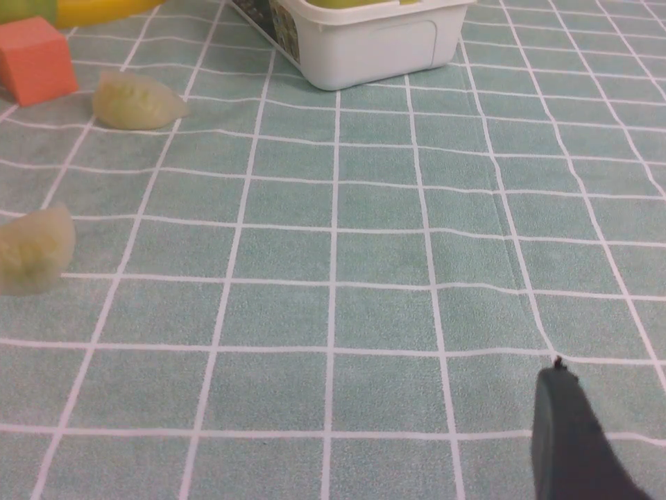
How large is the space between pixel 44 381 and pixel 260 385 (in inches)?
3.27

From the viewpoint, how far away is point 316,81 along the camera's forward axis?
42.6 cm

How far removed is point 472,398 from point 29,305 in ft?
0.634

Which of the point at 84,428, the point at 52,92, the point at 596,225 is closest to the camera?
the point at 84,428

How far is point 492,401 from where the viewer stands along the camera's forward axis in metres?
0.251

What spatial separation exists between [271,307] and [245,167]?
0.109 metres

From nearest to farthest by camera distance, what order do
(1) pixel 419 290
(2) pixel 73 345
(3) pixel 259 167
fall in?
(2) pixel 73 345
(1) pixel 419 290
(3) pixel 259 167

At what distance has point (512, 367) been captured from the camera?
26.3cm

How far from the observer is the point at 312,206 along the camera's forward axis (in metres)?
0.342

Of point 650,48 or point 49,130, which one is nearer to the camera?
point 49,130

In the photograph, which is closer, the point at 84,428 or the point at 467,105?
the point at 84,428

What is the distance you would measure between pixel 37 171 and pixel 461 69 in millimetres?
291

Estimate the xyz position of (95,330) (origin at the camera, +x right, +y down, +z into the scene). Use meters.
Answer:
(-0.100, 0.034, 0.275)

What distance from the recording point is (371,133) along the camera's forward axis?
397mm

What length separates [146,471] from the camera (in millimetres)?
228

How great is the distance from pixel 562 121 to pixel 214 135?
22.8 centimetres

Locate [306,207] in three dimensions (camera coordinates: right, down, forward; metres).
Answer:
(-0.014, -0.023, 0.340)

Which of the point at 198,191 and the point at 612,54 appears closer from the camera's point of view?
the point at 198,191

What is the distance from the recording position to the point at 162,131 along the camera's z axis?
0.390m

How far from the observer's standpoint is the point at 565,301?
0.295 m

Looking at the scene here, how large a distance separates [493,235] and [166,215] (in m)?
0.171

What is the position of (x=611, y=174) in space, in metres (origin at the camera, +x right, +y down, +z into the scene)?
(0.169, -0.046, 0.374)

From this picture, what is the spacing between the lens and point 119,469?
0.228 m
